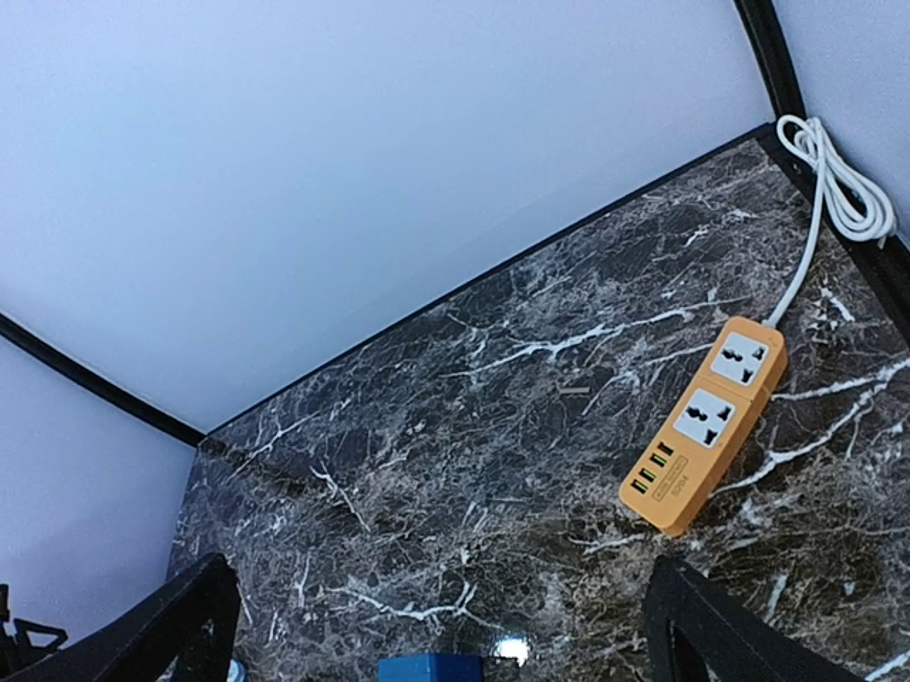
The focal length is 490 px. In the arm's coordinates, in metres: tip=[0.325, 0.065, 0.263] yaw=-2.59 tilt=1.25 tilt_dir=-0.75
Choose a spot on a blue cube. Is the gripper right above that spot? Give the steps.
Blue cube: at (428, 667)
Spot straight below the gripper: (696, 629)
Offset right in the image ≈ -0.175 m
Offset up in the image ≈ -0.004 m
Image right, in the arm's axes = (cos(yaw), sin(yaw)) = (cos(-2.59), sin(-2.59)) = (-0.852, -0.524)
Image up, in the arm's axes = (-sin(yaw), cos(yaw)) = (0.524, -0.852)
Move = offset right × image right + offset up × image up = -0.175 × (-0.852, -0.524) + (-0.004) × (0.524, -0.852) = (0.147, 0.095) m
New position = tip + move = (0.325, 0.065) + (0.147, 0.095) = (0.472, 0.160) m
Length of the move = √(0.147² + 0.095²) = 0.175 m
Lined up (within 0.02 m)? 0.175 ≥ 0.02, so no
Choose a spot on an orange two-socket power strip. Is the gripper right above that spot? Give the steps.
Orange two-socket power strip: at (671, 482)
Spot straight below the gripper: (696, 629)
Offset right in the image ≈ 0.008 m (measured in the arm's xy plane; from this camera angle, the point appears left of the landing spot)
Offset up in the image ≈ 0.096 m
Image right, in the arm's axes = (cos(yaw), sin(yaw)) = (cos(-2.59), sin(-2.59)) = (-0.852, -0.524)
Image up, in the arm's axes = (-sin(yaw), cos(yaw)) = (0.524, -0.852)
Move = offset right × image right + offset up × image up = 0.008 × (-0.852, -0.524) + 0.096 × (0.524, -0.852) = (0.043, -0.086) m
New position = tip + move = (0.325, 0.065) + (0.043, -0.086) = (0.368, -0.021) m
Length of the move = √(0.043² + (-0.086)²) = 0.096 m
Lined up (within 0.02 m)? 0.096 ≥ 0.02, so no
